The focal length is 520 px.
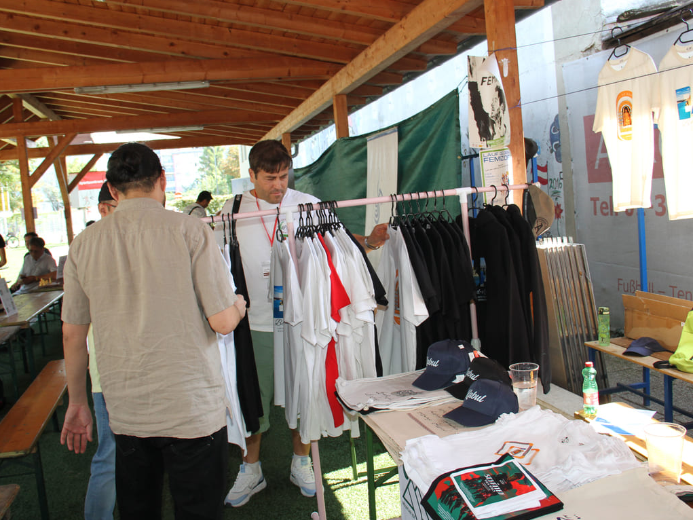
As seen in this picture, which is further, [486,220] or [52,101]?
[52,101]

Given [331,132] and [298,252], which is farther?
[331,132]

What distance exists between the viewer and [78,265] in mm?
1684

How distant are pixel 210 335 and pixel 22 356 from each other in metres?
6.13

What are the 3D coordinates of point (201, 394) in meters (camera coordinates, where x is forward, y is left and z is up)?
(1.69, 0.47, -0.43)

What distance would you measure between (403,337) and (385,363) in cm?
27

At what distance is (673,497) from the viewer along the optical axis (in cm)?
119

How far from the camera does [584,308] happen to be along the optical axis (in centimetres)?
392

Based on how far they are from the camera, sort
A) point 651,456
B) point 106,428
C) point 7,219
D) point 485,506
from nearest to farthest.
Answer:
point 485,506
point 651,456
point 106,428
point 7,219

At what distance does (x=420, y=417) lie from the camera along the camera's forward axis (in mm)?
1862

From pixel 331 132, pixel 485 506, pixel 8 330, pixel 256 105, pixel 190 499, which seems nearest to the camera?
pixel 485 506

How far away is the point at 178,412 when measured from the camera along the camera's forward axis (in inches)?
65.6

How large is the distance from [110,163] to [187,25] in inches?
177

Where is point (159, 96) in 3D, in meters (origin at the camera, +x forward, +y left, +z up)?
(8.79, 3.13, 2.74)

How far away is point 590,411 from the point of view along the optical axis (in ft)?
6.10

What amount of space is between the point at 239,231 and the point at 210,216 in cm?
20

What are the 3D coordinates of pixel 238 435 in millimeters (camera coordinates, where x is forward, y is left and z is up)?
(2578, 531, -864)

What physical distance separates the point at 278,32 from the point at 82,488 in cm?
469

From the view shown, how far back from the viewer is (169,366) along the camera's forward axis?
5.41 ft

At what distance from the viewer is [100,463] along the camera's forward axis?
233cm

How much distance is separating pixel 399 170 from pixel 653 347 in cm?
298

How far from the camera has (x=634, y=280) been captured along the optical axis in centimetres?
509

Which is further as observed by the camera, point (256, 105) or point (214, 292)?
point (256, 105)
